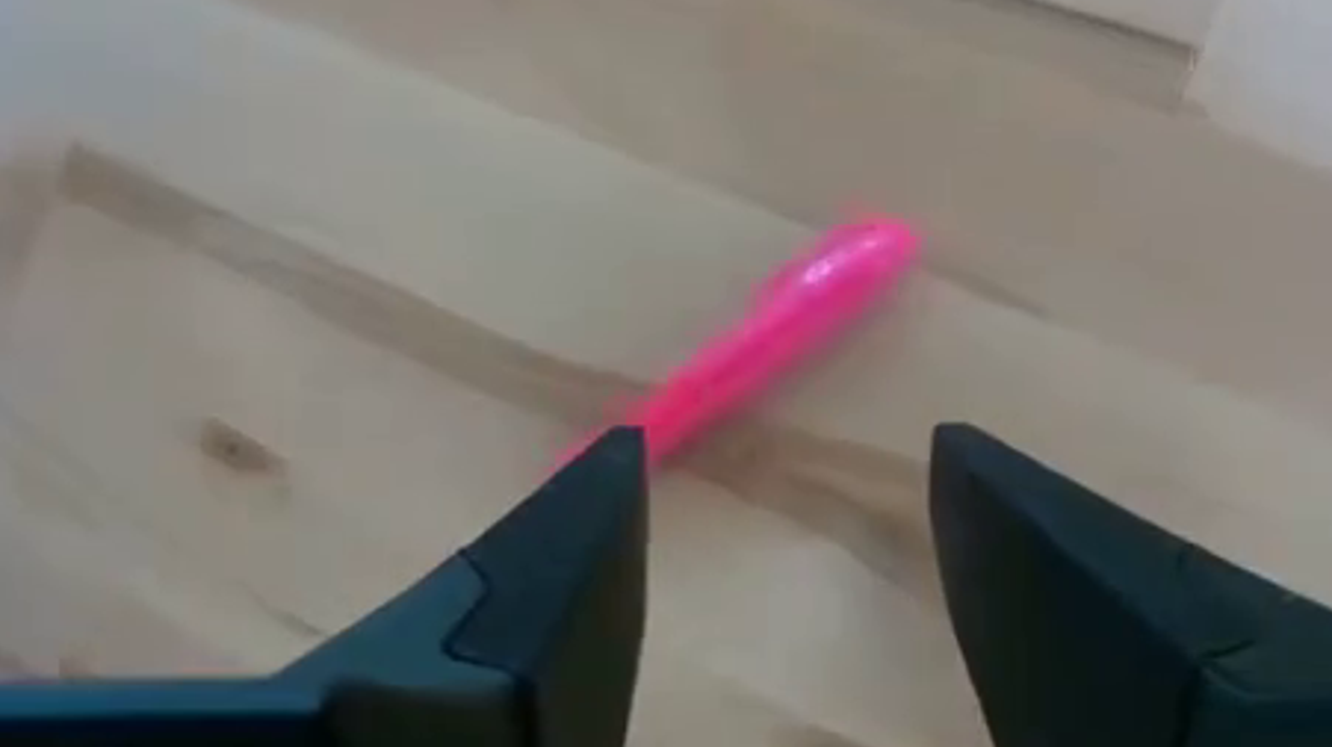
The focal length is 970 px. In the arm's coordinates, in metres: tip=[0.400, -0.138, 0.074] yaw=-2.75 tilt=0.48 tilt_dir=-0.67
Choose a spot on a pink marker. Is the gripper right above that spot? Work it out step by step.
Pink marker: pixel (763, 341)
Spot straight below the gripper: (872, 428)
Gap right in the picture ≈ -0.019 m
Gap up in the picture ≈ 0.017 m
Picture right, in the arm's axes = (cos(yaw), sin(yaw)) = (cos(-2.75), sin(-2.75)) = (-0.924, -0.382)
Picture up, in the arm's axes = (-sin(yaw), cos(yaw)) = (0.382, -0.924)
Move = gap right × picture right + gap up × picture up = -0.019 × (-0.924, -0.382) + 0.017 × (0.382, -0.924) = (0.024, -0.008) m
Goal = tip + move = (0.400, -0.138) + (0.024, -0.008) = (0.424, -0.146) m
Length of the move = √(0.024² + (-0.008)²) = 0.025 m
Lined up (within 0.02 m)? 0.025 ≥ 0.02, so no
